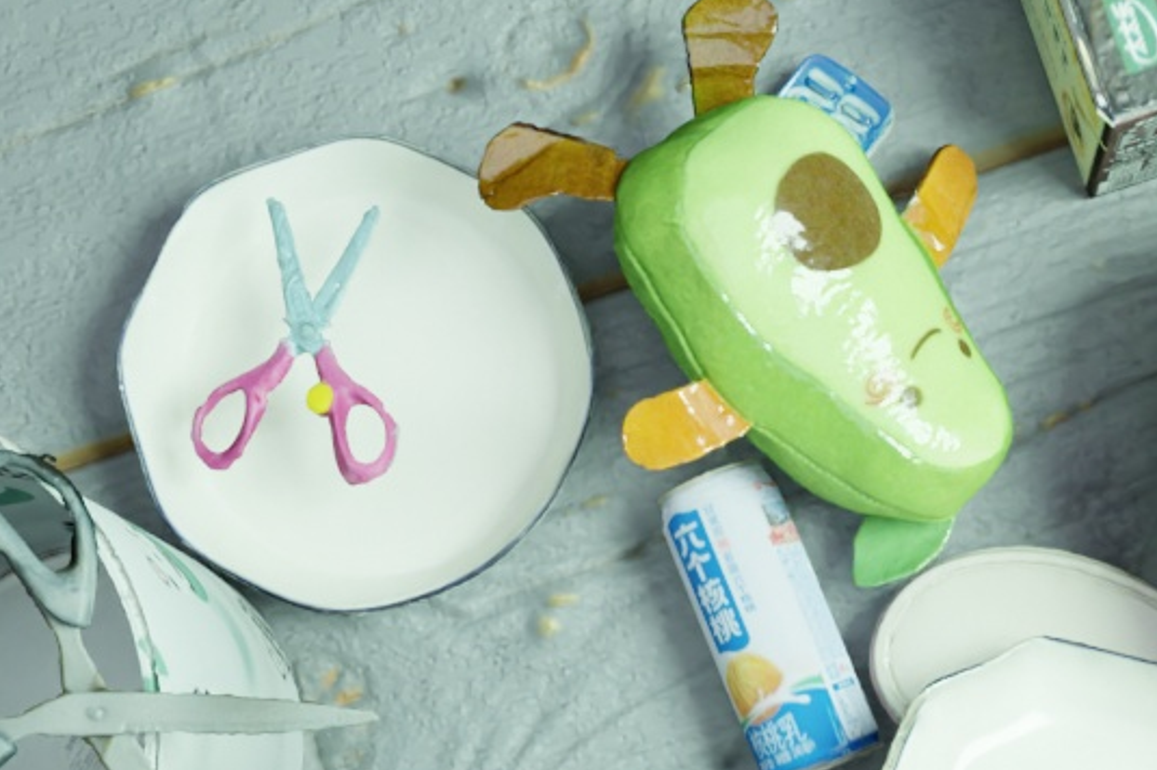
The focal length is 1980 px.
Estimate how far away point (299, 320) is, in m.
0.829
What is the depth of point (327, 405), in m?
0.843
